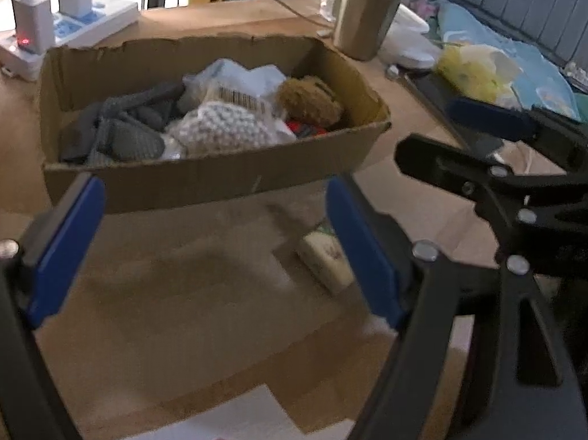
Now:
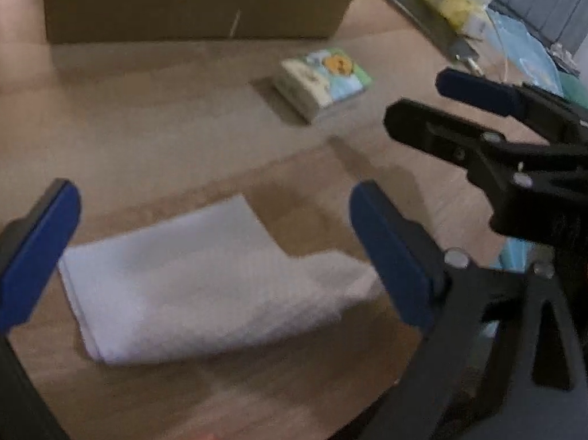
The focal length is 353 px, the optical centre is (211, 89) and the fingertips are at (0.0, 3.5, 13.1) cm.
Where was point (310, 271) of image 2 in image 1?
out of view
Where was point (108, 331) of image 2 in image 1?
out of view
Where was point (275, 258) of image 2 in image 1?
[293, 438]
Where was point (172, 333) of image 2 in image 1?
out of view
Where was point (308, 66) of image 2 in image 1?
[333, 238]
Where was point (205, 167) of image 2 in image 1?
[230, 359]
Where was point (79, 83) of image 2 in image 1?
[98, 271]
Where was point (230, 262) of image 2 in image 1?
out of view
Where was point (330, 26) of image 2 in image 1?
[356, 162]
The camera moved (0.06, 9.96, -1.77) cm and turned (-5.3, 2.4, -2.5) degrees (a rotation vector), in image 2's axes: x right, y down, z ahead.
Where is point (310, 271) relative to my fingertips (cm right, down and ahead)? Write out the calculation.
Match in image 1: out of view, so can't triangulate
Depth by eye ≈ 14.2 cm
Right of the camera ≈ 4.6 cm
Down from the camera ≈ 8.4 cm
From the fingertips = (right, down, depth) - fingertips = (4.6, 8.4, 14.2) - (0.0, 3.5, 13.1) = (4.6, 4.9, 1.1) cm
Between the fingers? no
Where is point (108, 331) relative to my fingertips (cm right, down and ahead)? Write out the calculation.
Match in image 1: out of view, so can't triangulate
Depth by eye ≈ 11.2 cm
Right of the camera ≈ -4.1 cm
Down from the camera ≈ 9.7 cm
From the fingertips = (right, down, depth) - fingertips = (-4.1, 9.7, 11.2) - (0.0, 3.5, 13.1) = (-4.1, 6.2, -1.9) cm
Between the fingers? no
